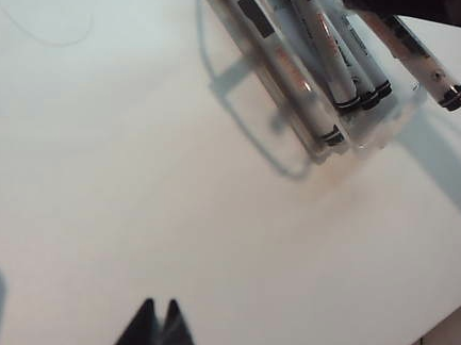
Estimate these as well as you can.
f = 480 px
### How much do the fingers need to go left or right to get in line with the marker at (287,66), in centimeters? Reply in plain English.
The TCP must translate sideways to align with the marker at (287,66), by 5.8 cm to the right.

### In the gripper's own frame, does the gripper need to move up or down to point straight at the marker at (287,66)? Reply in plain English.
In the gripper's frame, pointing straight at the marker at (287,66) requires the gripper to move down.

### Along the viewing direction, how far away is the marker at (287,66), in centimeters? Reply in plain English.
The distance between the lens and the marker at (287,66) is 30.2 cm.

